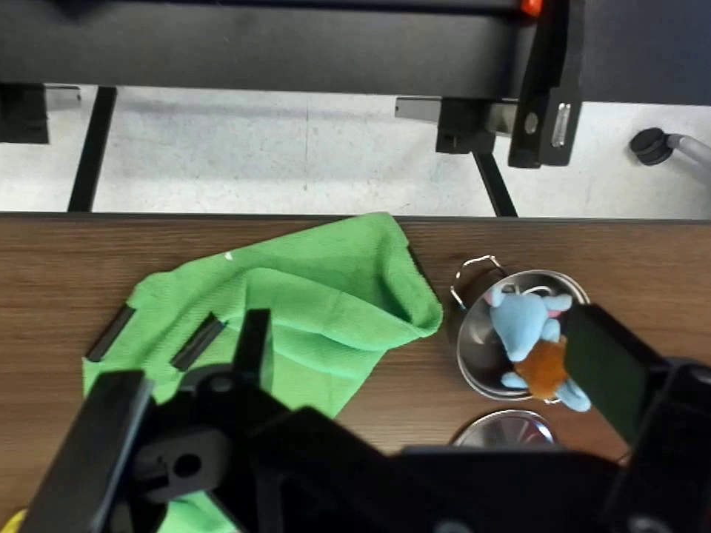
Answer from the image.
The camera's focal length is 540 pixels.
Q: From the camera's viewpoint, is the spot at x=301, y=179 closer in than the spot at x=122, y=354? Reply YES or NO.
A: NO
Q: Compared to the spot at x=584, y=232, how much farther from the lens is the spot at x=604, y=158?
A: 34.8 in
Q: What is the depth value of the spot at x=589, y=121?
A: 49.6 in
Q: Please report the distance between the lens and the spot at x=666, y=210.
A: 53.3 in
Q: Depth of the spot at x=379, y=181 from the viewer?
A: 46.4 in
Q: Distance from the spot at x=122, y=354 to the spot at x=666, y=210?
A: 53.3 in
